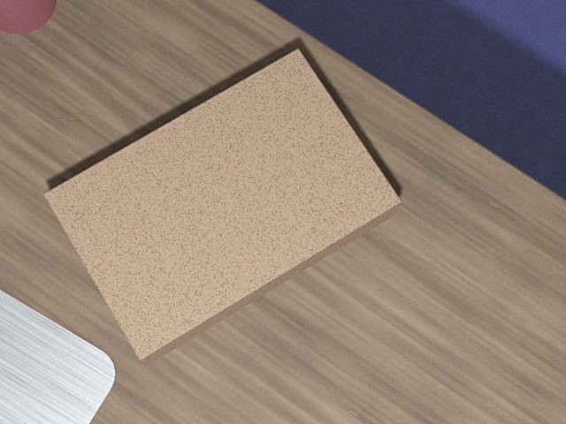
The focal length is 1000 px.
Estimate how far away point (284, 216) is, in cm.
57.5
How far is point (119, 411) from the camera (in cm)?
57.6
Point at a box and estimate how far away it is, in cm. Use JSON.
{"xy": [222, 205], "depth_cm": 57.7}
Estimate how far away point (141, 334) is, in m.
0.558
